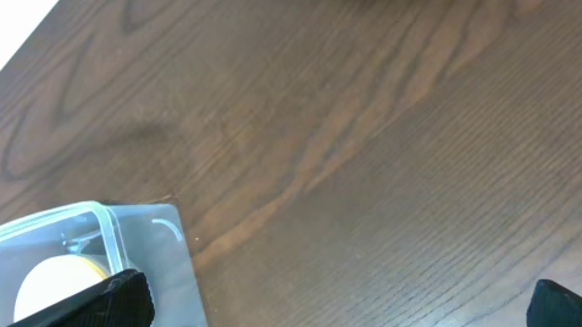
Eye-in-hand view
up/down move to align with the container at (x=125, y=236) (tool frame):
down 107 millimetres
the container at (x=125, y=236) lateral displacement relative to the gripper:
left 163 millimetres
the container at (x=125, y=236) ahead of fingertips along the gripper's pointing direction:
181 millimetres
